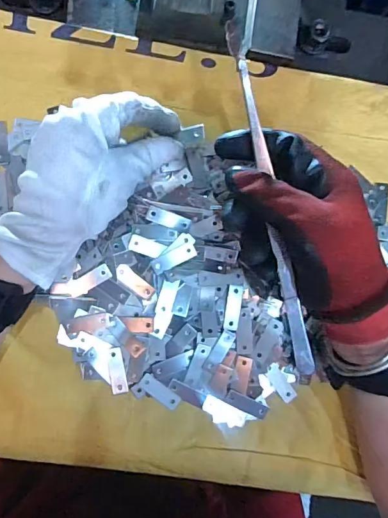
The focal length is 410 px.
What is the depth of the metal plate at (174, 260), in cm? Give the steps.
Edges: (153, 268), (194, 246)
Actual size ≈ 3.7 cm
Apparent size = √((194 − 153)² + (268 − 246)²) = 47 px
Depth = focal length × actual size / apparent size = 410 × 3.7 / 47 = 32.3 cm
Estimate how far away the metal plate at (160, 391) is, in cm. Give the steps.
Edges: (141, 378), (177, 407)
Actual size ≈ 3.5 cm
Apparent size = √((177 − 141)² + (407 − 378)²) = 46 px
Depth = focal length × actual size / apparent size = 410 × 3.5 / 46 = 31.2 cm
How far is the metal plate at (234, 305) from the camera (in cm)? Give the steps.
Edges: (237, 285), (230, 331)
Actual size ≈ 3.6 cm
Apparent size = √((237 − 230)² + (331 − 285)²) = 47 px
Depth = focal length × actual size / apparent size = 410 × 3.6 / 47 = 31.4 cm
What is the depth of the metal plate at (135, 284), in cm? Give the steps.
Edges: (115, 268), (151, 299)
Actual size ≈ 3.6 cm
Apparent size = √((151 − 115)² + (299 − 268)²) = 48 px
Depth = focal length × actual size / apparent size = 410 × 3.6 / 48 = 30.8 cm
